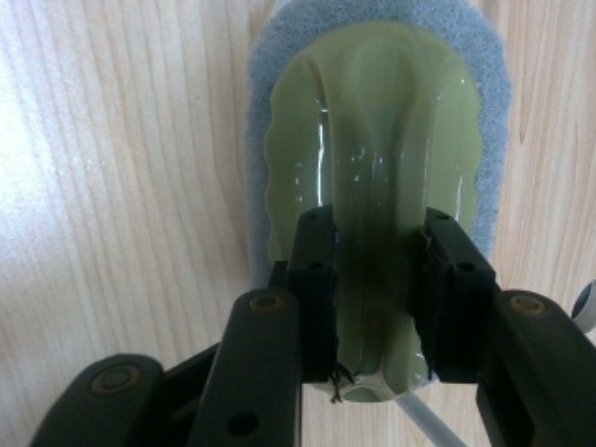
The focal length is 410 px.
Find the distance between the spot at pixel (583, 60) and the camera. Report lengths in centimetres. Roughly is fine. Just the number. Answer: 22
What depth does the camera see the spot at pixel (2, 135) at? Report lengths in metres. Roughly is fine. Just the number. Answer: 0.14
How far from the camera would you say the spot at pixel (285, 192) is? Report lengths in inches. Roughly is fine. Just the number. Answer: 4
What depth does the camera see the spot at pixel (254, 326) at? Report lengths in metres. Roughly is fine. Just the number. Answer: 0.07
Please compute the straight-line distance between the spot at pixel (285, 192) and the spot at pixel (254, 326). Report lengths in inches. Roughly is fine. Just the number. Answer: 2
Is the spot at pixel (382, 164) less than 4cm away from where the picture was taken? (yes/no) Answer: No
